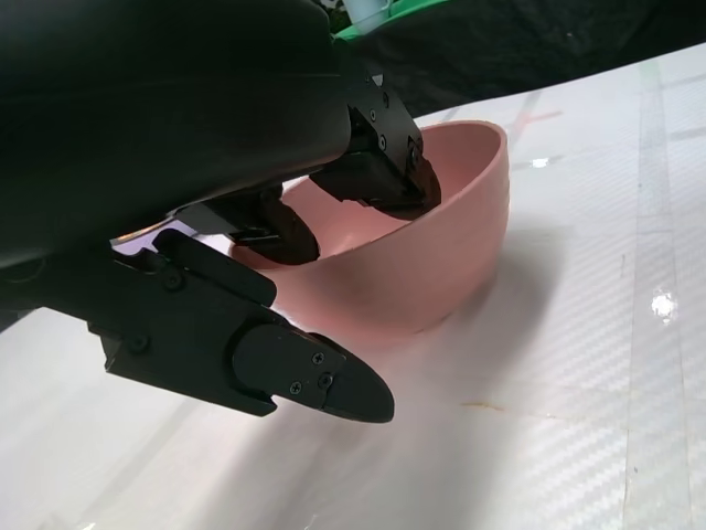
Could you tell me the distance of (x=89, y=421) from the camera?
233 mm

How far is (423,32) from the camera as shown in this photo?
67.5 centimetres

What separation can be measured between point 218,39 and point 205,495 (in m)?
0.149

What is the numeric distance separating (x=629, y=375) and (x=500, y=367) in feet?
0.127

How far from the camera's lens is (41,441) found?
23.5cm

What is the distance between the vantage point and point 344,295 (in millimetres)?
142

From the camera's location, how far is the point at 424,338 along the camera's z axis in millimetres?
183

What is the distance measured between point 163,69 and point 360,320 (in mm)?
108

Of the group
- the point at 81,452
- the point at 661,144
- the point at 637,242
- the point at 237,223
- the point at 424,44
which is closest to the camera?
the point at 237,223

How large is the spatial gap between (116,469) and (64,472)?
0.036 meters

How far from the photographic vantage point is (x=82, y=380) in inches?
11.06

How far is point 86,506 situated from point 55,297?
0.500ft

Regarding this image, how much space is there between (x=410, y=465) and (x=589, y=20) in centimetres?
63.4

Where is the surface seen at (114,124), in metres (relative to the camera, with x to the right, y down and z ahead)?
(-0.033, -0.019, 0.059)

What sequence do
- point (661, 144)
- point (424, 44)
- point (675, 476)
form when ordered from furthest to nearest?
point (424, 44) > point (661, 144) > point (675, 476)

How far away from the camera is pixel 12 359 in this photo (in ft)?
1.254

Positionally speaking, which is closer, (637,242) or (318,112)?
(318,112)

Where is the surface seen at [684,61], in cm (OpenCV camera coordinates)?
(25.7, -16.1, 34.2)

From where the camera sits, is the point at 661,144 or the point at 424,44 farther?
the point at 424,44

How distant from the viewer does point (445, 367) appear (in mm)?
163

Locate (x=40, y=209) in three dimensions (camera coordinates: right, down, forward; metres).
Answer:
(-0.041, -0.007, 0.055)

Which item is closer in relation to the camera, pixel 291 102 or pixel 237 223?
pixel 291 102

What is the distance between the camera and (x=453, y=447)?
0.131 m
